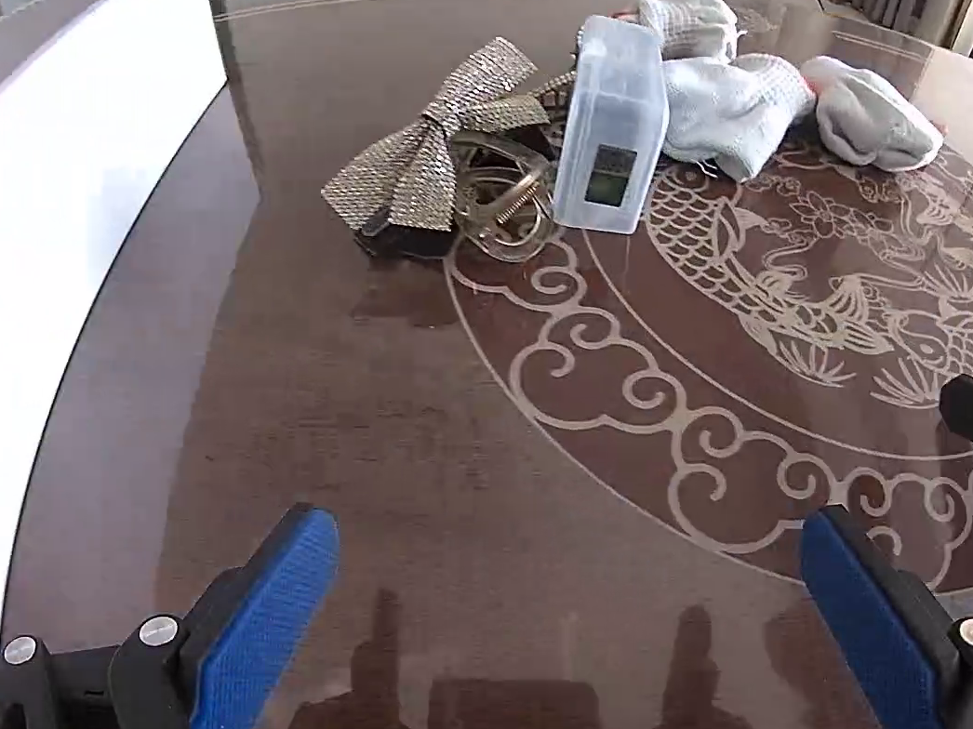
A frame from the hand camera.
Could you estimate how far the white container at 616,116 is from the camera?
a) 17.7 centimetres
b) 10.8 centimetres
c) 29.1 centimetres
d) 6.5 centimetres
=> a
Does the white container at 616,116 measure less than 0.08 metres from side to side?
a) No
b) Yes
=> b
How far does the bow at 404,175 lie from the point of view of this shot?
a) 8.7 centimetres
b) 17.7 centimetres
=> b
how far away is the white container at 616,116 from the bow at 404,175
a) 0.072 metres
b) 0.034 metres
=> a
